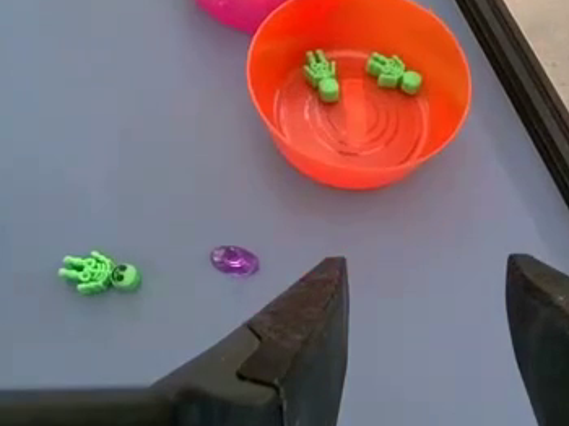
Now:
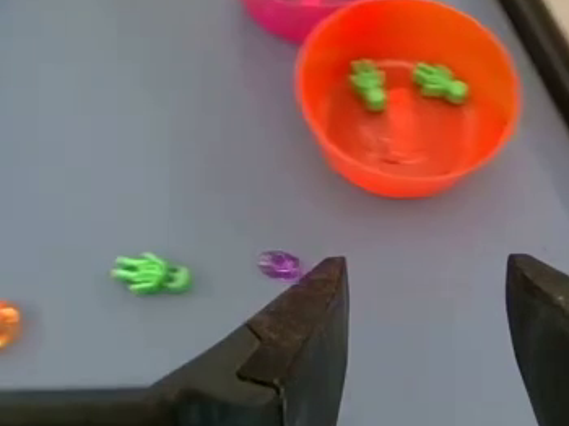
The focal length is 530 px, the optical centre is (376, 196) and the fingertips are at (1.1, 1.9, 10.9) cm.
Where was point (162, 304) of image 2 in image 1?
[109, 304]
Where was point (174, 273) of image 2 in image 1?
[122, 271]
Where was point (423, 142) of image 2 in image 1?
[378, 132]
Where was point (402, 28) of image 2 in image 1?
[355, 18]
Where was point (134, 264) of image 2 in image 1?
[81, 263]
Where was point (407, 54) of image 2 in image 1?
[360, 44]
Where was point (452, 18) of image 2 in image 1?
[405, 8]
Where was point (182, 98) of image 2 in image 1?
[126, 90]
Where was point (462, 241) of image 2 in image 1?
[419, 232]
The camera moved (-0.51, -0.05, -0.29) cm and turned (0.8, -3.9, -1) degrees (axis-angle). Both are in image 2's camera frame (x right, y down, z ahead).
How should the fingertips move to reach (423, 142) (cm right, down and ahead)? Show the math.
Match in image 1: (378, 132)
Lens distortion: small
Corrected for the turn = (378, 132) rotated by (-0.8, 3.9, 1) degrees = (415, 140)
Parallax in x = 415 − 423 = -8 px, too small to triangulate
Estimated depth ≈ 31.3 cm
Right of the camera = (x − centre x) × depth / focal length = (423 − 376) × 31.3 / 530 = 2.8 cm
Down from the camera = (y − centre y) × depth / focal length = (142 − 196) × 31.3 / 530 = -3.2 cm
From the fingertips = (right, down, depth) − fingertips = (2.8, -3.2, 31.3) − (1.1, 1.9, 10.9) = (1.7, -5.1, 20.4) cm
If I closed now, would that point be between the fingertips? no
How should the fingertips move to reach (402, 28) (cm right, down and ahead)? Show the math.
Match in image 1: (355, 18)
Lens distortion: small
Corrected for the turn = (355, 18) rotated by (-0.8, 3.9, 1) degrees = (394, 26)
Parallax in x = 394 − 402 = -8 px, too small to triangulate
Estimated depth ≈ 31.5 cm
Right of the camera = (x − centre x) × depth / focal length = (402 − 376) × 31.5 / 530 = 1.5 cm
Down from the camera = (y − centre y) × depth / focal length = (28 − 196) × 31.5 / 530 = -10.0 cm
From the fingertips = (right, down, depth) − fingertips = (1.5, -10.0, 31.5) − (1.1, 1.9, 10.9) = (0.4, -11.9, 20.6) cm
If I closed now, would that point be between the fingertips? no
